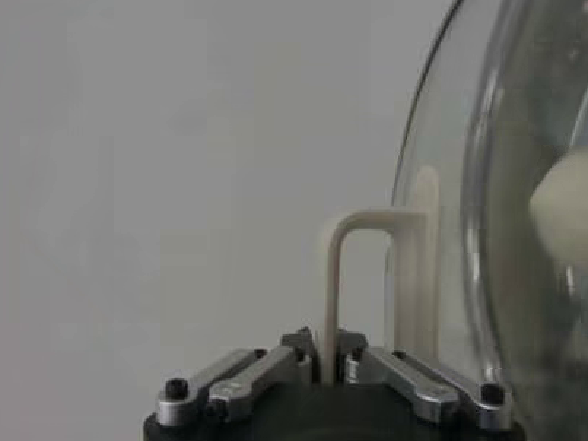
How far is pixel (279, 34) from me, looking through this camera (metres)? Answer in a sentence.
The camera sees pixel (279, 34) at a depth of 0.534 m.
Pixel (234, 59) is how far from the camera (metres)? Answer in a sentence.
The distance between the lens and pixel (234, 59) is 0.532 m.
Pixel (202, 359) closer than 1 m to the lens?
yes
Give me the direct distance from pixel (254, 308) to pixel (318, 175). (in metres) Answer in a sentence.
Between pixel (254, 308) and pixel (318, 175), the distance is 0.158 m.
What's the depth to pixel (254, 308) (metres)? Answer in a sentence.
The depth of pixel (254, 308) is 0.512 m.
Depth reading at pixel (153, 285) (metres)? Answer in a sentence.
Pixel (153, 285) appears at a camera distance of 0.513 m.
Quick one: depth of pixel (318, 175) (metres)? Answer in a sentence.
The depth of pixel (318, 175) is 0.525 m.
